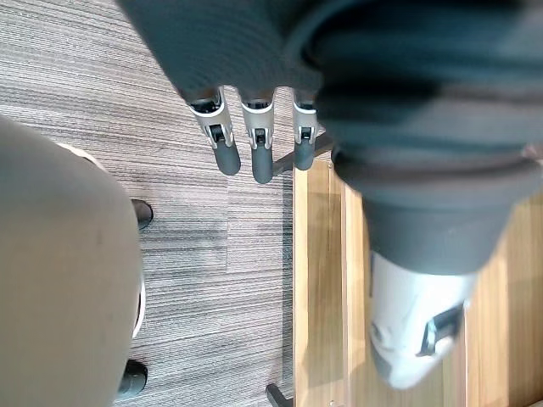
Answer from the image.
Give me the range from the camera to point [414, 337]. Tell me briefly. 6.7 centimeters or so.
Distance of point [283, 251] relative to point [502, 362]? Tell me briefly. Around 44.1 centimeters, point to point.
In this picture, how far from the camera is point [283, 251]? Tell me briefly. Somewhere near 62.9 centimeters.
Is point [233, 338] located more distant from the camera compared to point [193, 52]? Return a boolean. True
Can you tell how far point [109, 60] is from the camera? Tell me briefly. Estimated at 48.5 centimeters.
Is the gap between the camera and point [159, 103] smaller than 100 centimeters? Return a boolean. True
